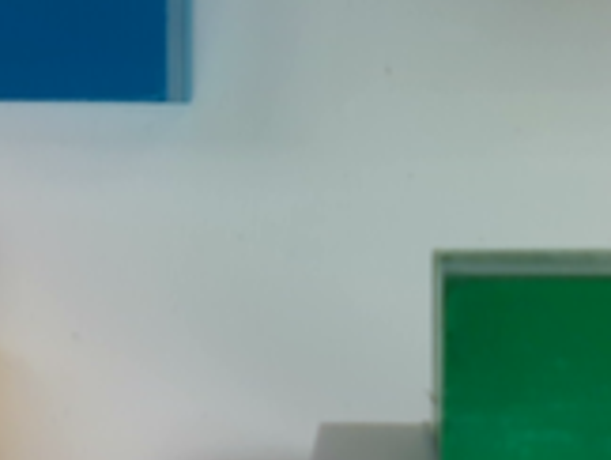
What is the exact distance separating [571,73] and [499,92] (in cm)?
1.6

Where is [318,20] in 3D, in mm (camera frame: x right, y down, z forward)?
(3, -45, 246)

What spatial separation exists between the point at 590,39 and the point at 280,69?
0.220 ft

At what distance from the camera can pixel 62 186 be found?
0.253 meters

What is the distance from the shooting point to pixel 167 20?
220mm

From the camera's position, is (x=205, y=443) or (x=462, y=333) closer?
(x=462, y=333)

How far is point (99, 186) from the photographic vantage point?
9.96 inches

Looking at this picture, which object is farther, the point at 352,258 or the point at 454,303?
the point at 352,258

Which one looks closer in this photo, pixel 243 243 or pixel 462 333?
pixel 462 333

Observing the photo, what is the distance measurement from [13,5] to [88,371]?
0.082m

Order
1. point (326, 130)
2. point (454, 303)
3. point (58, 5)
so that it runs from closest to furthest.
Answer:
1. point (454, 303)
2. point (58, 5)
3. point (326, 130)

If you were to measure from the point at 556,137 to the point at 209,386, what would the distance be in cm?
9.2

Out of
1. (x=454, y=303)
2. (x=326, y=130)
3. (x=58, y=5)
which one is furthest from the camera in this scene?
(x=326, y=130)

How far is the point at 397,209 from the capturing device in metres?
0.250

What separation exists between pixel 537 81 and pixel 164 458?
0.376 ft

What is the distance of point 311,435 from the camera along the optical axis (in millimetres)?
257

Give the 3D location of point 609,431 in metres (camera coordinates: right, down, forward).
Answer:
(0.029, 0.020, 0.112)

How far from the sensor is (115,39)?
0.721ft

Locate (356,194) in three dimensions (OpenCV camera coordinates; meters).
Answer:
(0.011, -0.008, 0.250)

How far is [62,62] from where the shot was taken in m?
0.221

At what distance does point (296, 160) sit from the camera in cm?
25.0

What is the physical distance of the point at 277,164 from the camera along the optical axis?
250 millimetres

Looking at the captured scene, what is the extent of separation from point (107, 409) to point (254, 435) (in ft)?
0.105
